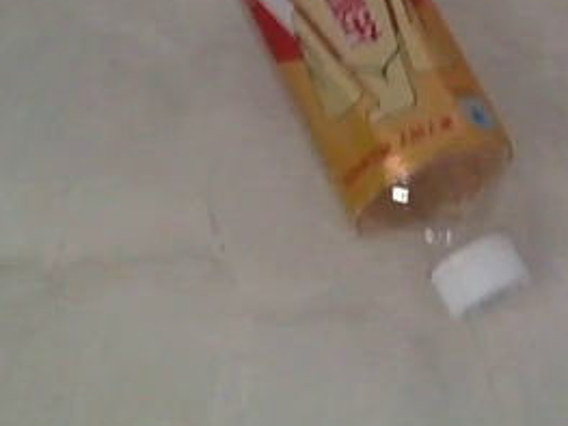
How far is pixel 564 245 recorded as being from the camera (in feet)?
1.065

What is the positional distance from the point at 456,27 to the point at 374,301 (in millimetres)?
128

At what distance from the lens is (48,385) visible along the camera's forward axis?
33.1cm

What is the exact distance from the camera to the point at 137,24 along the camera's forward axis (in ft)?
1.266

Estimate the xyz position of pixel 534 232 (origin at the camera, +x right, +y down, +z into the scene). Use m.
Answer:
(0.097, 0.007, 0.328)

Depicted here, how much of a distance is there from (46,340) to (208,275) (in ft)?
0.216

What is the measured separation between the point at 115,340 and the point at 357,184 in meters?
0.116

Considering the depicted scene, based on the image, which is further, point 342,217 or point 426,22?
point 342,217

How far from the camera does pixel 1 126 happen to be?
375 mm

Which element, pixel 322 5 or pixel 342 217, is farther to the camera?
pixel 342 217

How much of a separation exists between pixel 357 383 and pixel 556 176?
0.371ft

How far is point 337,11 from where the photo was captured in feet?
0.978

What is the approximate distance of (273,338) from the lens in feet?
1.072

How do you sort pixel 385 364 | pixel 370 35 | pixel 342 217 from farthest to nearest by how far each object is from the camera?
pixel 342 217 → pixel 385 364 → pixel 370 35

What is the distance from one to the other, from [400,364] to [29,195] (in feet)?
0.548

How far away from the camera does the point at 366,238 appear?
33.5 cm

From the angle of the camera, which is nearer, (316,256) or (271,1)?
(271,1)

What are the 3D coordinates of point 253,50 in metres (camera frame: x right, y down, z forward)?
(-0.013, -0.072, 0.373)

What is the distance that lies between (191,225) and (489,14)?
0.159 m

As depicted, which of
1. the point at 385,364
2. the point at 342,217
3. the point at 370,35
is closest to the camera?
the point at 370,35

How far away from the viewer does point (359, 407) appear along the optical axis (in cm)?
31.3

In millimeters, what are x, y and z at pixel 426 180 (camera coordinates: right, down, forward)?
(47, -11, 276)

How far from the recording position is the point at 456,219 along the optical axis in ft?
1.091
